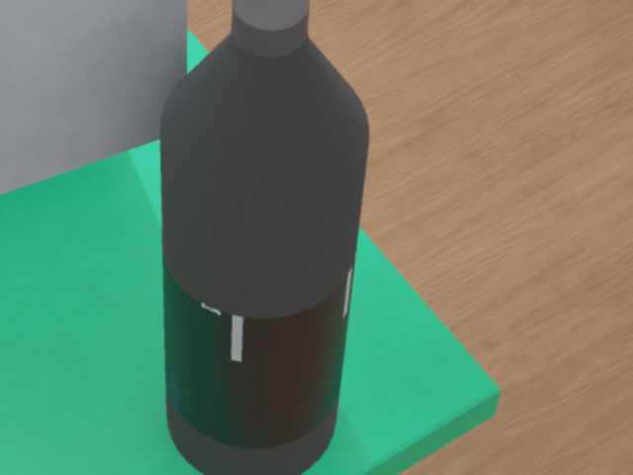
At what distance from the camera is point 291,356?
879mm

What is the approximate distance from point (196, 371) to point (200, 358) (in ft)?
0.045

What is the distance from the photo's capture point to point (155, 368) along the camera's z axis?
1.012 metres

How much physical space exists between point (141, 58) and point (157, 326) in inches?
9.72

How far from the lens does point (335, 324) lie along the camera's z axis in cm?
88.6

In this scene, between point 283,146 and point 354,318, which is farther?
point 354,318

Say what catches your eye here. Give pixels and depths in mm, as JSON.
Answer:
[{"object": "bottle", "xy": [259, 244], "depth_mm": 803}]

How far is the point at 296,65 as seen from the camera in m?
0.761

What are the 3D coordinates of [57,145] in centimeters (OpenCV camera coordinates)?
(-11.1, -3.9, 83.2)

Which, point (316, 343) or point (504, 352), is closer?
point (316, 343)

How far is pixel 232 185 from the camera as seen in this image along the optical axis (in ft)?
2.564

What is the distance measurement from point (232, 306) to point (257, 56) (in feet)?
0.446

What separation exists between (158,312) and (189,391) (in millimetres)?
118

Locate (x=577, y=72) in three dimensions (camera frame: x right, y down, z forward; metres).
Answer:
(0.296, -0.187, 2.199)

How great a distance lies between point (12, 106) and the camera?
798mm

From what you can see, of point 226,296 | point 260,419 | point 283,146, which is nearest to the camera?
point 283,146

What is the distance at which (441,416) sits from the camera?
1.004 meters

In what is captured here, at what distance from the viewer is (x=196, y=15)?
222.1 centimetres
